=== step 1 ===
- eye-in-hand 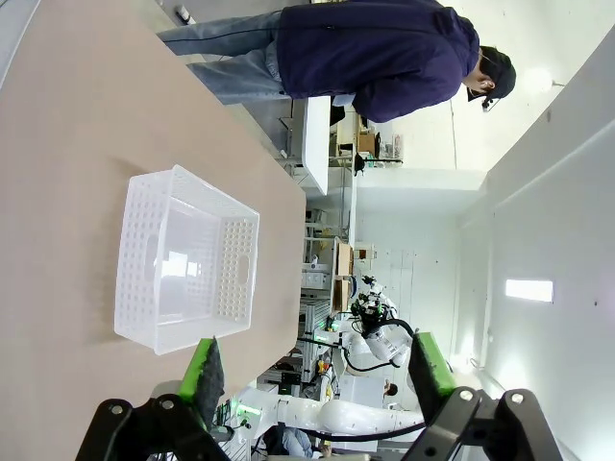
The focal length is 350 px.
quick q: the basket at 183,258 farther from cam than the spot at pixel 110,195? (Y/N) Y
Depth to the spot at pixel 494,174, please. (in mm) It's about 3436 mm away.
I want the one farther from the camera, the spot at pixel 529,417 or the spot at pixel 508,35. I think the spot at pixel 508,35.
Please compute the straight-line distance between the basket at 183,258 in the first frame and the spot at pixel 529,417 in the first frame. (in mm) My estimate is 508 mm.
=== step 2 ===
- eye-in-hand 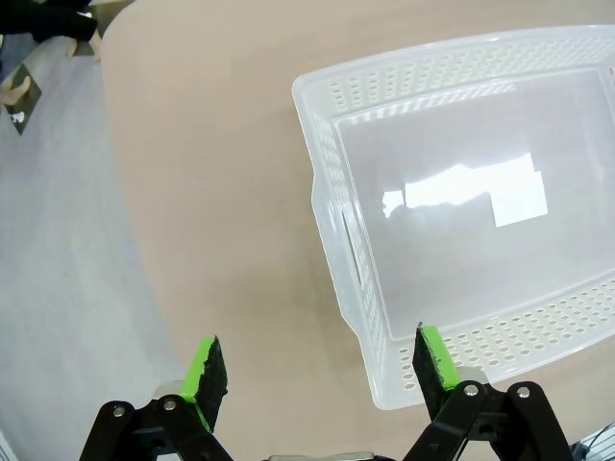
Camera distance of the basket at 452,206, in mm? That's 248 mm.
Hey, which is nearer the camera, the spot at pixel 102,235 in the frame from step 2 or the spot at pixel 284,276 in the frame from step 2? Going with the spot at pixel 284,276 in the frame from step 2.
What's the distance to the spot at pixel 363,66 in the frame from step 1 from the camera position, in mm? Roughly 1031 mm from the viewpoint.
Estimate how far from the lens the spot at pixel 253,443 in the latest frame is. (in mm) Depth: 307 mm.
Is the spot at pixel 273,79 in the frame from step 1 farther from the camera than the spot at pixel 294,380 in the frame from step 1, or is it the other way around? The spot at pixel 294,380 in the frame from step 1 is further away.
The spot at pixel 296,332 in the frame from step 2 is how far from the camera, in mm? Depth: 282 mm.
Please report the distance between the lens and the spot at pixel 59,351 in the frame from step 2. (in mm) Roughly 1453 mm.
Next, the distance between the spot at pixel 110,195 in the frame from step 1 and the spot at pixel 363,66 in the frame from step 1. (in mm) Best guess: 936 mm.
